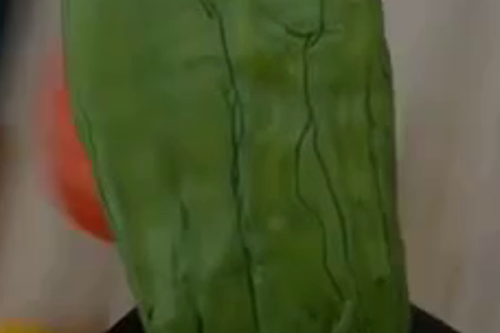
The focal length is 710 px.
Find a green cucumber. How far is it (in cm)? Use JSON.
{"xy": [226, 58], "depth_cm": 8.6}
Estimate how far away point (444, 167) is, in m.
0.22
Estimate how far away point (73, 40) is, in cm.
9.2
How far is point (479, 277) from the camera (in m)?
0.22
